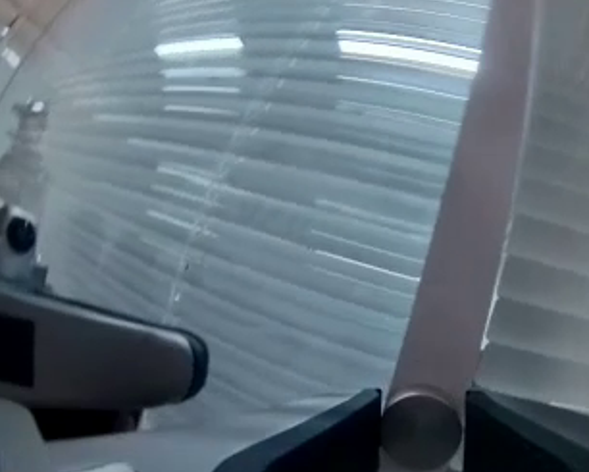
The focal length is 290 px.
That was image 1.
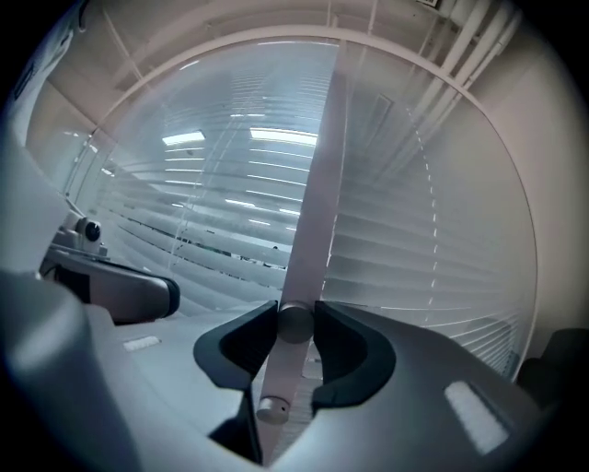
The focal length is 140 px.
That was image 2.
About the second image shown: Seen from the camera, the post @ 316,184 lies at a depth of 12.0 cm.
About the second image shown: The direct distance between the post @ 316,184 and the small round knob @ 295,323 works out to 11.7 cm.
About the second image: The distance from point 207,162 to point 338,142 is 20.2 cm.
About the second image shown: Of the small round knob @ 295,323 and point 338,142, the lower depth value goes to the small round knob @ 295,323.
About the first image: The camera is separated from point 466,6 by 17.9 cm.
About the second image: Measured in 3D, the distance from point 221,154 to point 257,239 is 16.2 cm.
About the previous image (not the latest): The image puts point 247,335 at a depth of 17.5 cm.
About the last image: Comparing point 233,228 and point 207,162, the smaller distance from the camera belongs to point 233,228.
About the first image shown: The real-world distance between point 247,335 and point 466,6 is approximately 29.8 cm.
